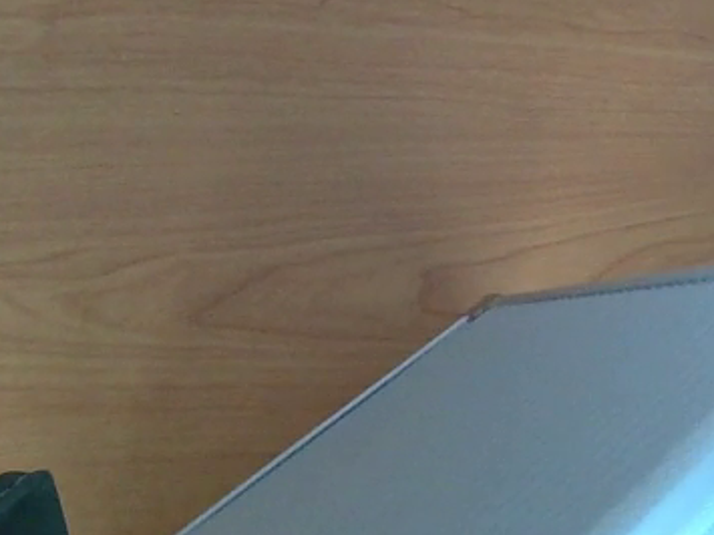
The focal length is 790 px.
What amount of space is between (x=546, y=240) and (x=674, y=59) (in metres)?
0.154

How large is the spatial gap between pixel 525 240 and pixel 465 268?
0.038m

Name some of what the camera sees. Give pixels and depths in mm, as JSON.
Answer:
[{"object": "case lid", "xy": [586, 475], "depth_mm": 149}]

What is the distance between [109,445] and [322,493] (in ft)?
0.458

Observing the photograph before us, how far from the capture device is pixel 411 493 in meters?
0.196

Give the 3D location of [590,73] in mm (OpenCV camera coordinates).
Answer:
(135, -113, 444)

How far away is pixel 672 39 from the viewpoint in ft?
1.520

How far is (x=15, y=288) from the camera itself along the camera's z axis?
0.352 metres

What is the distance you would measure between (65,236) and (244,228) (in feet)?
0.260

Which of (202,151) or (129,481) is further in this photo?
(202,151)

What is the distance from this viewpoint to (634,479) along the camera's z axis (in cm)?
13.7

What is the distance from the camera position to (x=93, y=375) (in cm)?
35.0

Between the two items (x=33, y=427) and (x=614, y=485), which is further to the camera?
(x=33, y=427)

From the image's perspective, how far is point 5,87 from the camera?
0.374 meters

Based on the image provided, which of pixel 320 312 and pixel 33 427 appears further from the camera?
pixel 320 312

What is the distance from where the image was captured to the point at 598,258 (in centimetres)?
41.4

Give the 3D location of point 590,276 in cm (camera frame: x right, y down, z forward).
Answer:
(12.4, 0.5, 41.0)

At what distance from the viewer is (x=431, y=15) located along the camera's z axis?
0.432 m
